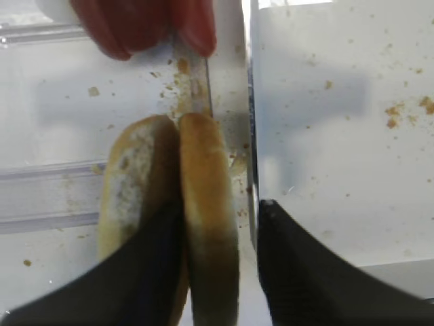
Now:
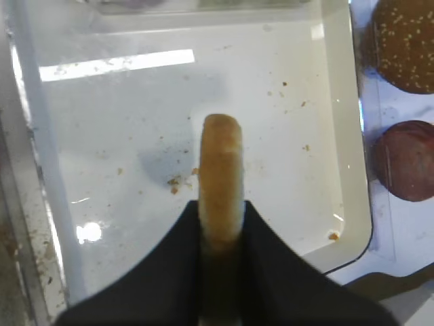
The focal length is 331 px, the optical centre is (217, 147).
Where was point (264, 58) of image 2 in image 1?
out of view
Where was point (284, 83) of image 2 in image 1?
out of view
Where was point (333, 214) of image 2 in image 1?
out of view
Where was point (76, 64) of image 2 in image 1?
out of view
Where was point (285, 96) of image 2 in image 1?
out of view
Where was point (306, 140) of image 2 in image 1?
out of view
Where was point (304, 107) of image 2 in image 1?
out of view
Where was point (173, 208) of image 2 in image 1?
[383, 146]
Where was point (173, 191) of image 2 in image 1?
[390, 125]
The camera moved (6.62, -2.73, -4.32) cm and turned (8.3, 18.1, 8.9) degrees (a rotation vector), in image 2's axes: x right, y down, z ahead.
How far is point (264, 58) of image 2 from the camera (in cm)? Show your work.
Match in image 1: out of view, so can't triangulate
Depth by eye ~ 27.5 cm
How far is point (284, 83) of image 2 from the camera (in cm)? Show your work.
Match in image 1: out of view, so can't triangulate
Depth by eye ~ 28.5 cm
